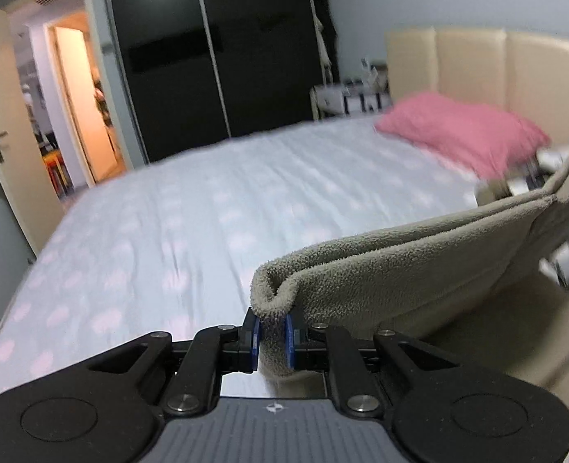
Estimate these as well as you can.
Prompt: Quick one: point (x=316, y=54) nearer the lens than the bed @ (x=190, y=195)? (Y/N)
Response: N

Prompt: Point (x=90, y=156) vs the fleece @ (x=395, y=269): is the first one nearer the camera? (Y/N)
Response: N

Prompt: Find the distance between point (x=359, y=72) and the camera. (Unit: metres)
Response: approximately 2.114 m

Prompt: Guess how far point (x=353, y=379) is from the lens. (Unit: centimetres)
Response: approximately 6.9 cm

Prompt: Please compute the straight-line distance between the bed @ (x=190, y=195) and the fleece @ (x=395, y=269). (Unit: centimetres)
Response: approximately 85.4 cm

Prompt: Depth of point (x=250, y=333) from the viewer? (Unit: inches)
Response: approximately 4.2 in

